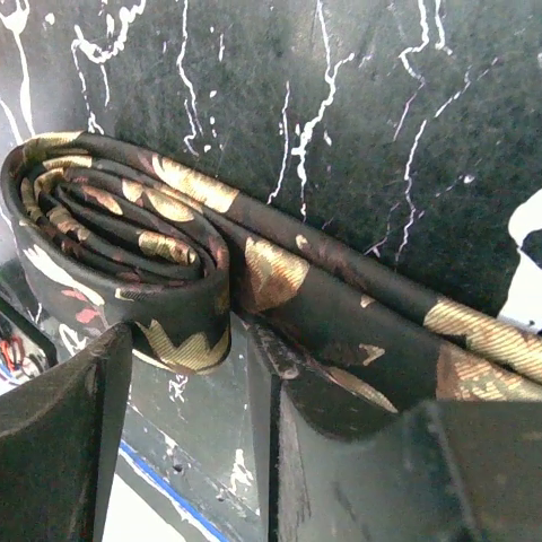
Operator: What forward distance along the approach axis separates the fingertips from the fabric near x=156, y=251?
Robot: 0.021 m
